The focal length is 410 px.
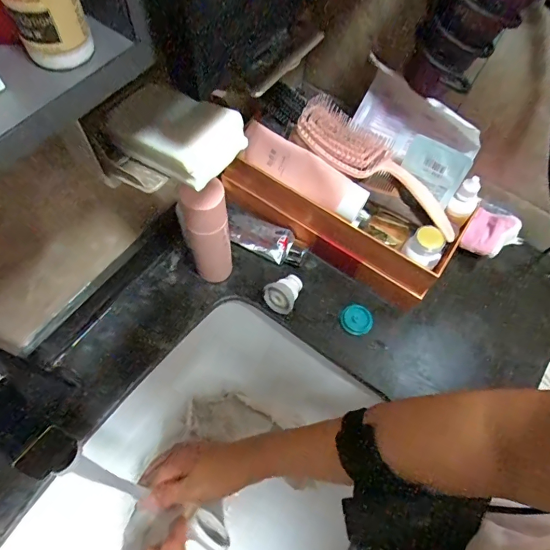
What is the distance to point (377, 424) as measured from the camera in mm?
376

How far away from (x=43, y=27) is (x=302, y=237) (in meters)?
0.420

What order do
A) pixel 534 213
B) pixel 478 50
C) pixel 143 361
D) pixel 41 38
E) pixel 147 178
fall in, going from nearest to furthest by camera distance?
pixel 41 38 < pixel 147 178 < pixel 478 50 < pixel 143 361 < pixel 534 213

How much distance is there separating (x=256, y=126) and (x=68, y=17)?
0.342m

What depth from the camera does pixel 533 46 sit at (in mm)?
403

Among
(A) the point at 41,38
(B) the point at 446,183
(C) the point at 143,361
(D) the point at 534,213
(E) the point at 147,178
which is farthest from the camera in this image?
(D) the point at 534,213

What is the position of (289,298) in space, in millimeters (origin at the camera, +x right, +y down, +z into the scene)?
(18, 30, 521)

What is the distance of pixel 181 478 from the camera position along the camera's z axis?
16.52 inches

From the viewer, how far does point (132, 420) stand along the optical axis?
0.572 meters

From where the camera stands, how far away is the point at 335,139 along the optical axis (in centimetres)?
48.9

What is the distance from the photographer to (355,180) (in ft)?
1.595

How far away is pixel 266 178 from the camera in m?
0.521

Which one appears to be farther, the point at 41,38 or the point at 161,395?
the point at 161,395

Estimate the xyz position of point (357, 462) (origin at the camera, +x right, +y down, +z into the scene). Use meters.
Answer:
(0.075, 0.170, 0.371)

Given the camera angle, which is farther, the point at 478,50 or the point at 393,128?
the point at 393,128

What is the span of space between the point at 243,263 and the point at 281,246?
59 millimetres

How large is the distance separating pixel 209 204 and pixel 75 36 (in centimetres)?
24.3

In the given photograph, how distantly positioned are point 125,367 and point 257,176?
0.294 meters

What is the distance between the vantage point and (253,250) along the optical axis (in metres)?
0.575

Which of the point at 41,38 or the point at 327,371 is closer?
the point at 41,38

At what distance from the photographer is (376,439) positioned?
37.1cm

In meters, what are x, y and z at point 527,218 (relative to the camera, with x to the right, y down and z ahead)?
(0.369, -0.083, 0.597)

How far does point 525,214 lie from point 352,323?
308mm
